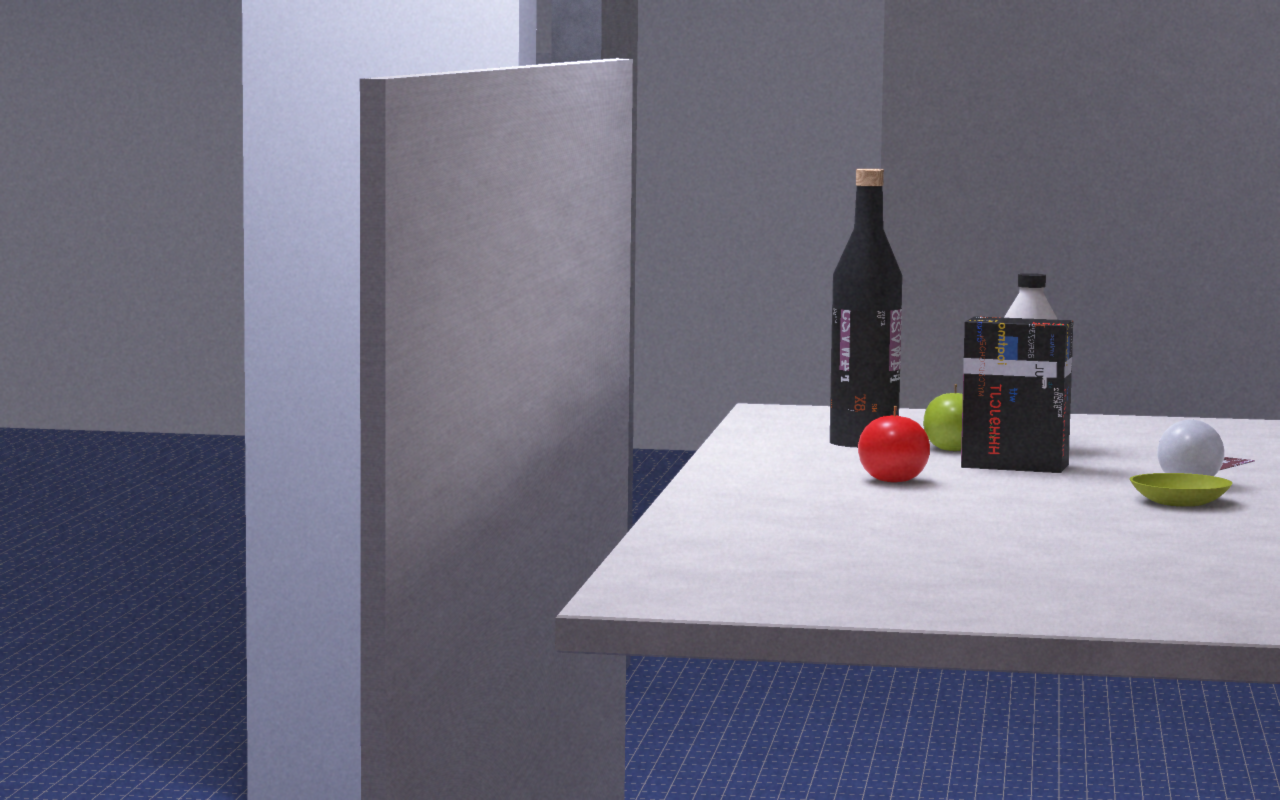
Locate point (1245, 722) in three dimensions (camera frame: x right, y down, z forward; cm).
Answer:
(99.2, 52.9, 465.2)

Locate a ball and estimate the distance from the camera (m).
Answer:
(1191, 449), 2.833 m

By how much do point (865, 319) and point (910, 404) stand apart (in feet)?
15.791

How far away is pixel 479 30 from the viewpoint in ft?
12.765

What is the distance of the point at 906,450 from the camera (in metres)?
2.831

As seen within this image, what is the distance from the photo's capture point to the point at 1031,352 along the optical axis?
2.929 metres

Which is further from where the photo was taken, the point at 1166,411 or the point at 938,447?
the point at 1166,411

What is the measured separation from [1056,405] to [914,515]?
323mm

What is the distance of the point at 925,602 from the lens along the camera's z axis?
227.4 centimetres

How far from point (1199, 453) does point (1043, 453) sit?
0.578 feet

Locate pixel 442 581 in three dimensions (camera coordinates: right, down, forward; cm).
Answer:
(-16.9, 15.5, 242.6)

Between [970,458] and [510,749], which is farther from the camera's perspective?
[970,458]

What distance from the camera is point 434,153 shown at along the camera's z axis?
7.686 feet

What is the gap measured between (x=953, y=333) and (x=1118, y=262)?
0.790 m

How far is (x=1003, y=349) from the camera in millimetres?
2937

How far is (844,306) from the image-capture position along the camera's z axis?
10.122 ft

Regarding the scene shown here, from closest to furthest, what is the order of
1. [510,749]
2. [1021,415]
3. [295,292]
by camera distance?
[510,749] < [1021,415] < [295,292]

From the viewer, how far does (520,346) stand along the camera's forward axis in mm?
2750

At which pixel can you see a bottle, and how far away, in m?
[865,321], 3.077 m
